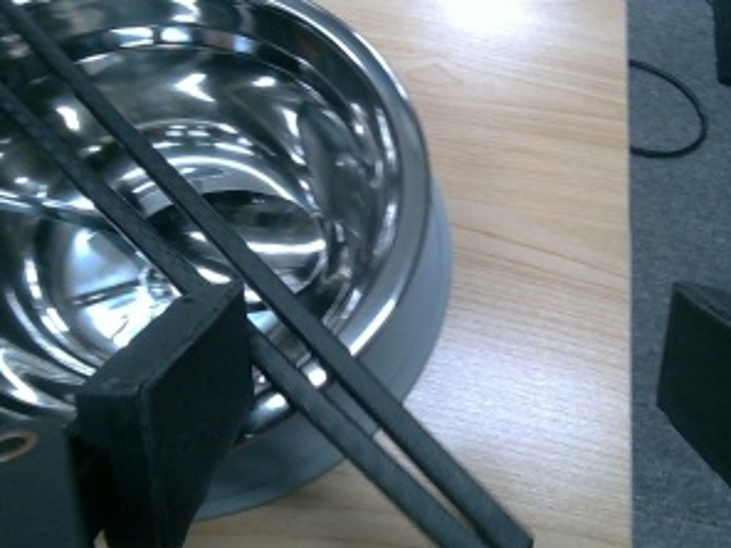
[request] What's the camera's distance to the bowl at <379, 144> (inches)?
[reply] Depth: 5.5 inches.
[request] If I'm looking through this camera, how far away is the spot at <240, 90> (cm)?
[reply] 17.0 centimeters from the camera.
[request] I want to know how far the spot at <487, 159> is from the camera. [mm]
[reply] Looks like 193 millimeters.
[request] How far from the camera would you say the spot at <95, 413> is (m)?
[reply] Roughly 0.063 meters.
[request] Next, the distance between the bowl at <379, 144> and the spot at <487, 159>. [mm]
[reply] Estimated: 67 millimeters.
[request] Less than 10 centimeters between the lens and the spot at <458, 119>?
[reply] nope
